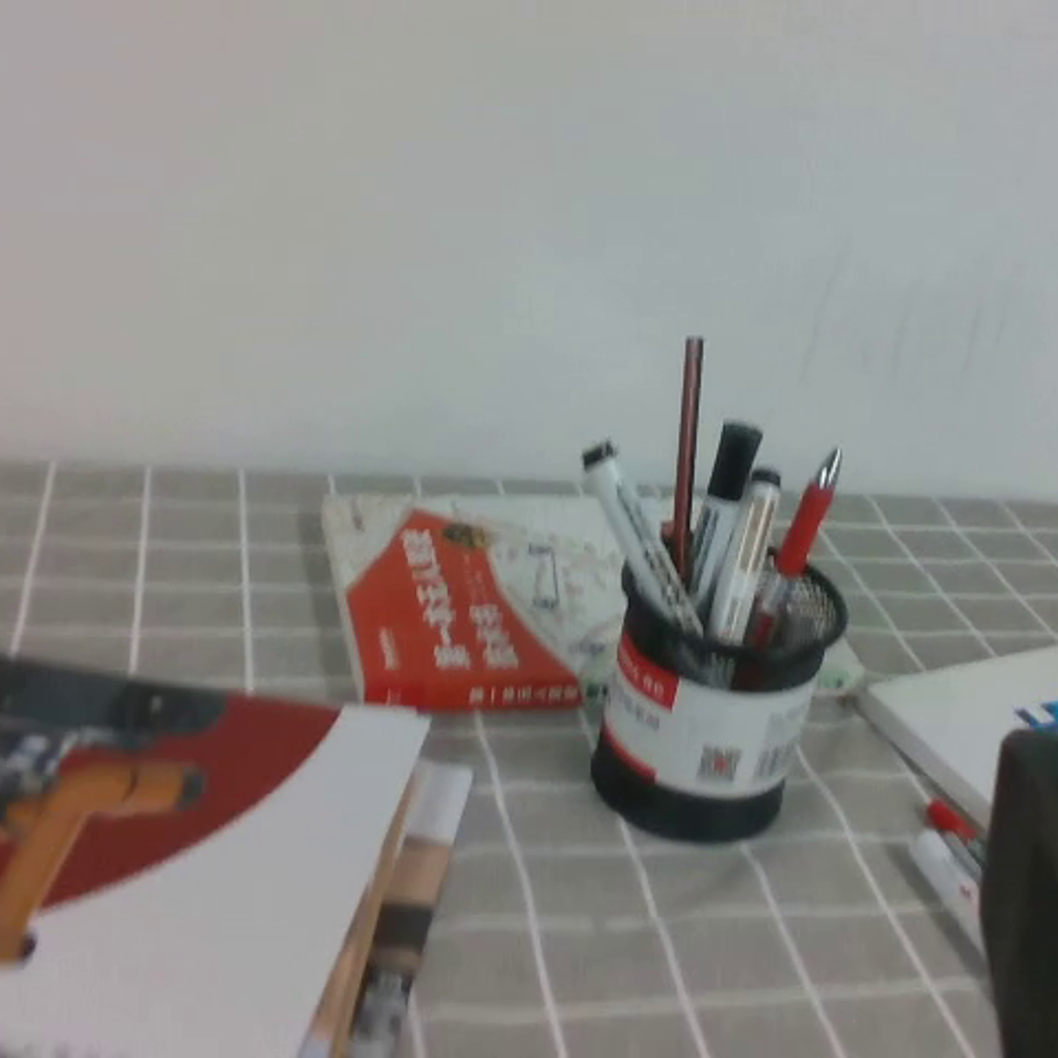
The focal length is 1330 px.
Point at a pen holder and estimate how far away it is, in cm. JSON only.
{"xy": [706, 715], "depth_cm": 49.9}
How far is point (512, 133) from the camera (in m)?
0.67
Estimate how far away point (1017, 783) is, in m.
0.11
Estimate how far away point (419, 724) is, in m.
0.53
